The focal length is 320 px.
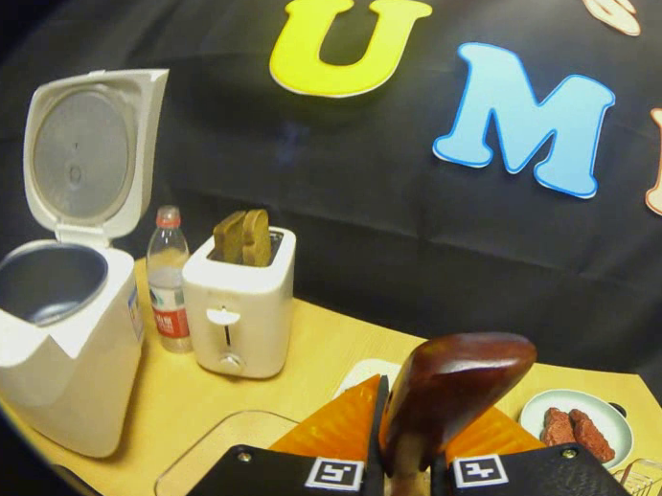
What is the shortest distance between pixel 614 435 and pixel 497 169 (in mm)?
542

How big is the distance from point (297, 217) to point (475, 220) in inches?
13.44

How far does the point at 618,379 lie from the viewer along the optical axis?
0.337 metres

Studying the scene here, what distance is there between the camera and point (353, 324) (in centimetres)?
53.0

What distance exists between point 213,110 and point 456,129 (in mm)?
529

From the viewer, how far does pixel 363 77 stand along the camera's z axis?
495 millimetres

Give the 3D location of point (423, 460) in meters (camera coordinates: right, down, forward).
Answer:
(0.023, 0.073, 0.069)

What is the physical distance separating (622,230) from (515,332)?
34.1 cm

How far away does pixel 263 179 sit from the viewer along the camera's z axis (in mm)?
609

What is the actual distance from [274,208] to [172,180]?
315mm

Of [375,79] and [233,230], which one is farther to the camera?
[375,79]

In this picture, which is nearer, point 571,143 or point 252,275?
point 252,275

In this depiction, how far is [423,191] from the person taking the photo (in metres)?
0.524

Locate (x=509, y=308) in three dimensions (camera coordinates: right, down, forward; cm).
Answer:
(34.5, 14.0, 52.0)

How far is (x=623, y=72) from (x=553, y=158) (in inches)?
13.74

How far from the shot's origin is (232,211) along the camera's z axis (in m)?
0.649

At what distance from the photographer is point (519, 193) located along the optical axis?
18.55 inches

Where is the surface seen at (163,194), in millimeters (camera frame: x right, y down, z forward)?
(-444, -150, 702)

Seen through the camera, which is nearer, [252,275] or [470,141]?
[252,275]

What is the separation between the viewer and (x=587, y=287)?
45.6cm

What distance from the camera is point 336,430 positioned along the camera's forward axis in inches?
3.50
